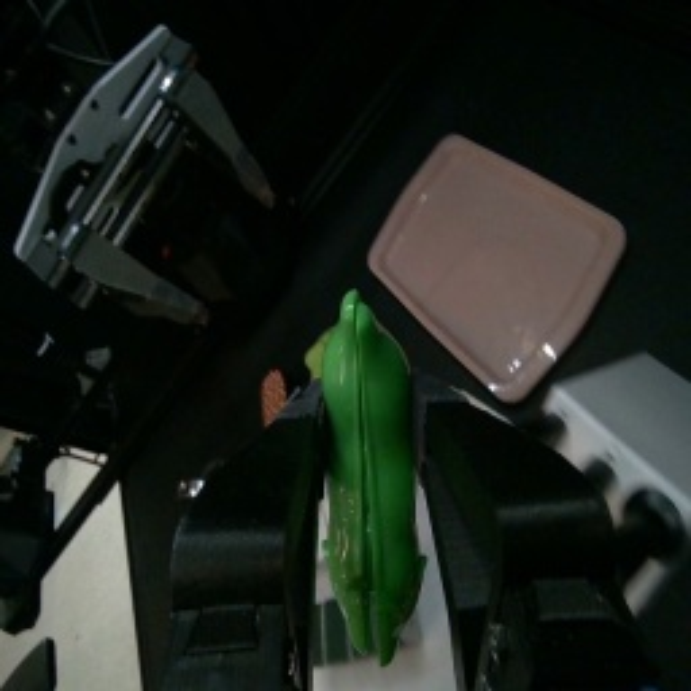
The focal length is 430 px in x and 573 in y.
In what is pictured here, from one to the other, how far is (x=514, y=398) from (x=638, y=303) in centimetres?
11.3

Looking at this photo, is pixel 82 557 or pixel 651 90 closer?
pixel 651 90

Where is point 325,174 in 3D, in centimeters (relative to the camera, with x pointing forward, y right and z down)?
(60.6, -3.2, -18.1)

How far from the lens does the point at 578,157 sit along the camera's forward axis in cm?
41.4

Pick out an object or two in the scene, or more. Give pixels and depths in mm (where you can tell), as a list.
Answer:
- pod (368, 462)
- brownish-pink large plate (500, 257): 416 mm

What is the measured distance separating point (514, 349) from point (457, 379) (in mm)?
55

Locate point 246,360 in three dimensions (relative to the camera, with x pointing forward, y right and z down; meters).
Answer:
(0.579, -0.137, 0.017)

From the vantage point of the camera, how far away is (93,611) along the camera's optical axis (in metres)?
0.589

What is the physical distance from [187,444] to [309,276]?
245 millimetres

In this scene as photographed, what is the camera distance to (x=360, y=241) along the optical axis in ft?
1.760

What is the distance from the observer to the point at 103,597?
58.7cm

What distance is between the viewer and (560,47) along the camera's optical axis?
0.471 metres

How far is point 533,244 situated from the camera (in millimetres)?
403

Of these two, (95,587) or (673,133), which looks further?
(95,587)

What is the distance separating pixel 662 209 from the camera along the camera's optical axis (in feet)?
1.168

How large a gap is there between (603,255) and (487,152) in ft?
0.510

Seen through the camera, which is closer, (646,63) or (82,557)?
(646,63)

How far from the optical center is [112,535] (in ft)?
2.046
